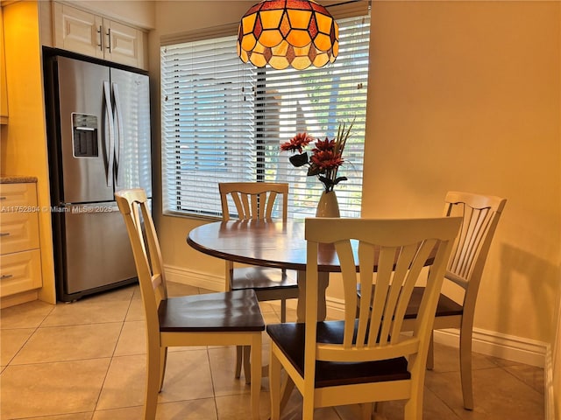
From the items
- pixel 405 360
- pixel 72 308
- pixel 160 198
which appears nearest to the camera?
pixel 405 360

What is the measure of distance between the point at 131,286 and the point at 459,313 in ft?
8.71

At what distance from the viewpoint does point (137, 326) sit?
8.70 feet

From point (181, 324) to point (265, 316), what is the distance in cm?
138

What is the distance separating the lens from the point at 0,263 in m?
2.79

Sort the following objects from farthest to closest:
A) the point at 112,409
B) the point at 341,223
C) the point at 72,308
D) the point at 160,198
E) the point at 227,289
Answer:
the point at 160,198, the point at 72,308, the point at 227,289, the point at 112,409, the point at 341,223

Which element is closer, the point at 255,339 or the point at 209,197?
the point at 255,339

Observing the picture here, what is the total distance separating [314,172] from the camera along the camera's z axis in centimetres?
185

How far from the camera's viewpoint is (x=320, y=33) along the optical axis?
5.55 ft

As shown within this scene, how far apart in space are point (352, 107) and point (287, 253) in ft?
4.95

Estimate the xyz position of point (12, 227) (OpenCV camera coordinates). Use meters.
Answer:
(-1.86, 0.12, 2.84)

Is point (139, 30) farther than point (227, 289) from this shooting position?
Yes

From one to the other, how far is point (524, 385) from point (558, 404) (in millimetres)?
709

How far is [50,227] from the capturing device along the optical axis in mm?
2918

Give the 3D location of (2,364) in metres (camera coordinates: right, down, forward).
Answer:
(-1.47, 0.81, 2.15)

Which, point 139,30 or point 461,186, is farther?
point 139,30

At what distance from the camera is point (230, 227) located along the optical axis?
81.0 inches

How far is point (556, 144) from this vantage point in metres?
2.14

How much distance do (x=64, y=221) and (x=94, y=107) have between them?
864 mm

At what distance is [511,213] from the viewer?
227cm

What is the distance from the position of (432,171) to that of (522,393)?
4.10 feet

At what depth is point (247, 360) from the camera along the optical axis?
2016mm

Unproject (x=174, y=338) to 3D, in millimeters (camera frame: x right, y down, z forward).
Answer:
(-398, 484, 1542)
